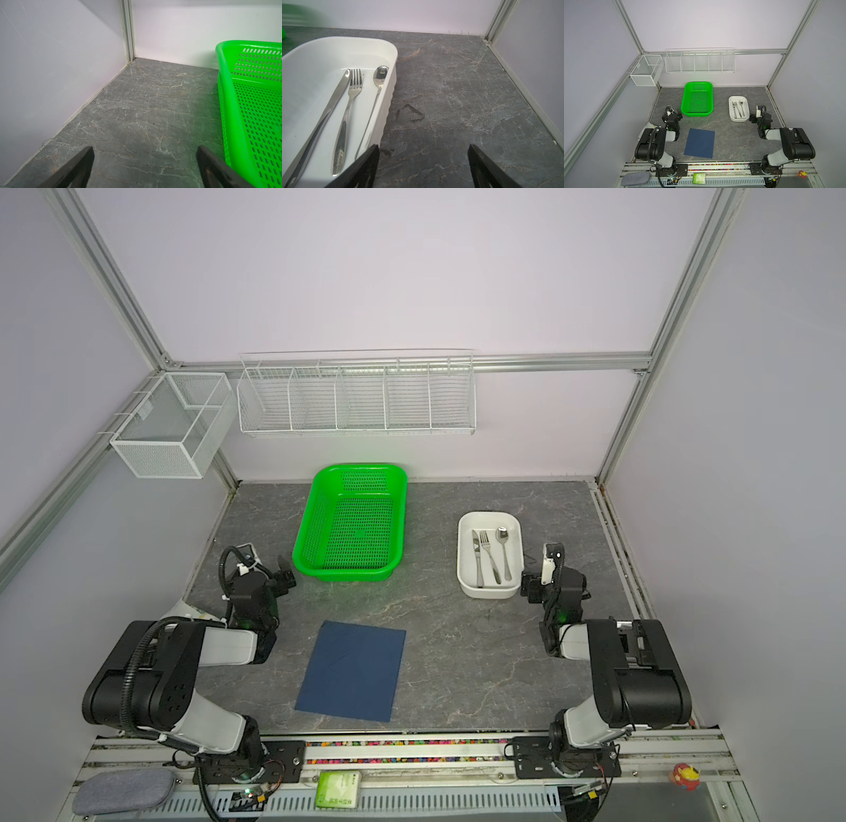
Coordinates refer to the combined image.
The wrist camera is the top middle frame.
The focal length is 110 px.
The lateral offset of the fork @ (343, 130) from the gripper fingertips is 4.7 inches left.
The fork @ (343, 130) lies ahead of the gripper tips, along the gripper axis, by 2.2 inches.
To line up with the spoon @ (380, 76), the gripper must shift left.
The left/right displacement of the knife @ (336, 97) relative to the tool tip is 6.1 inches left.
The approach depth from the fingertips to the knife @ (336, 97) is about 4.2 inches.
The spoon @ (380, 76) lies at roughly 8.3 inches from the camera.
